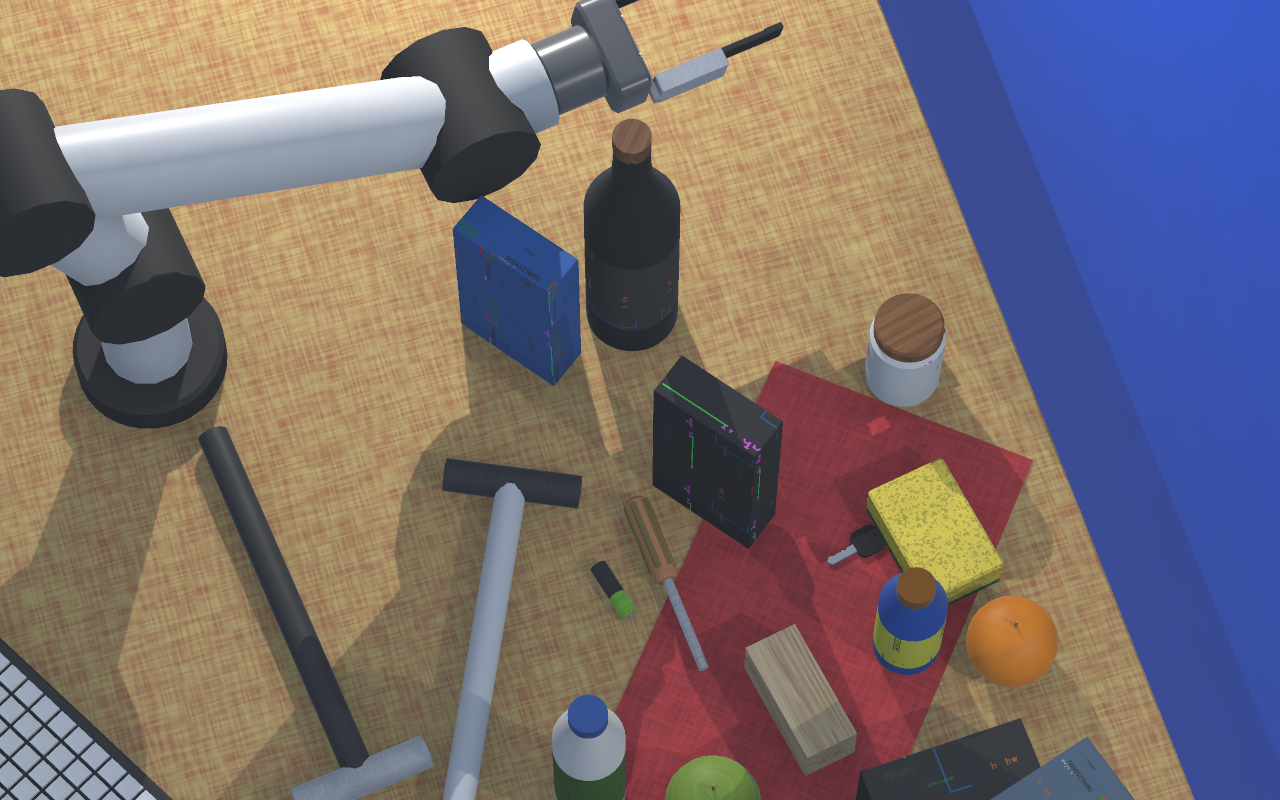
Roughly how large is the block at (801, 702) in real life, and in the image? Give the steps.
Physical size ≈ 11.0 cm
Edges: (766, 638), (834, 761)
Size in the image = √((834 − 766)² + (761 − 638)²) = 141 px
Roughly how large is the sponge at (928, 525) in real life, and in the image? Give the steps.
Physical size ≈ 11.0 cm
Edges: (900, 476), (968, 595)
Size in the image = √((968 − 900)² + (595 − 476)²) = 137 px
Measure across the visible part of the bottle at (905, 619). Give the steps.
Physical size ≈ 5.2 cm
Edges: (876, 614), (943, 626)
Size in the image = √((943 − 876)² + (626 − 614)²) = 68 px
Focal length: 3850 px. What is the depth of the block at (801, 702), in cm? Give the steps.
Depth = focal length × physical size / size in the image = 3850 × 11.0 / 141 = 300.4 cm
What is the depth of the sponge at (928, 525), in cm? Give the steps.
Depth = focal length × physical size / size in the image = 3850 × 11.0 / 137 = 309.1 cm
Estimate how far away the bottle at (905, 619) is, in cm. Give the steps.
Depth = focal length × physical size / size in the image = 3850 × 5.2 / 68 = 294.4 cm
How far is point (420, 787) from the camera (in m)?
3.015
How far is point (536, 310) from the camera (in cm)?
304.8
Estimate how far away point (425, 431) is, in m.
3.142
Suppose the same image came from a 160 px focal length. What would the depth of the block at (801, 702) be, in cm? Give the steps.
Depth = focal length × physical size / size in the image = 160 × 11.0 / 141 = 12.5 cm
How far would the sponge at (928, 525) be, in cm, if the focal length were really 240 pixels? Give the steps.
Depth = focal length × physical size / size in the image = 240 × 11.0 / 137 = 19.3 cm
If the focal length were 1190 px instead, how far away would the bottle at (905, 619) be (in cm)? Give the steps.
Depth = focal length × physical size / size in the image = 1190 × 5.2 / 68 = 91.0 cm
